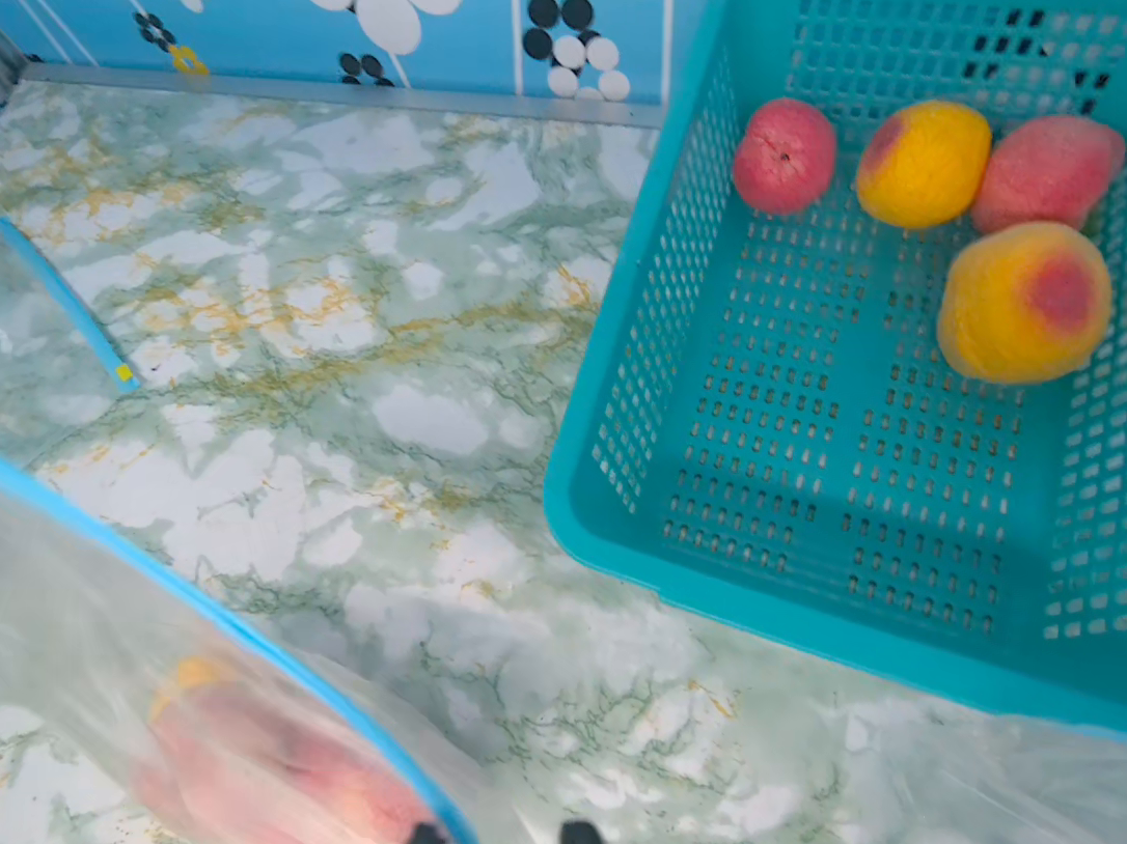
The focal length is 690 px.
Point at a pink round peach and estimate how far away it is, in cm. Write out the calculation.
Pixel: (787, 159)
Edge pixels: (740, 143), (834, 174)
Span in the image = √((834 - 740)² + (174 - 143)²) = 99 px
True span ≈ 5.7 cm
Depth = focal length × true span / span in the image = 690 × 5.7 / 99 = 39.7 cm
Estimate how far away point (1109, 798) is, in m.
0.318
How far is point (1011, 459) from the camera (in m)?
0.375
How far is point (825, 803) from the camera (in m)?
0.339
